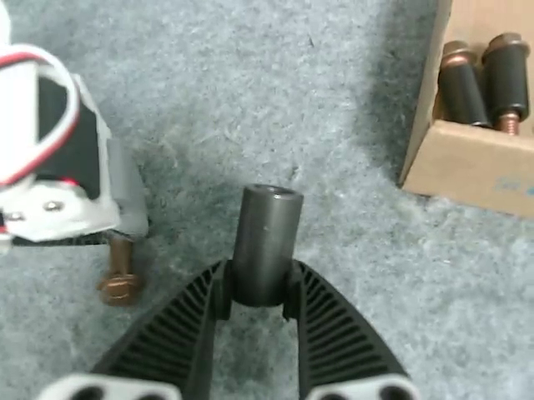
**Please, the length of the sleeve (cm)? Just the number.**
4.1

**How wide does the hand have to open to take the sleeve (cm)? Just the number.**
2.0

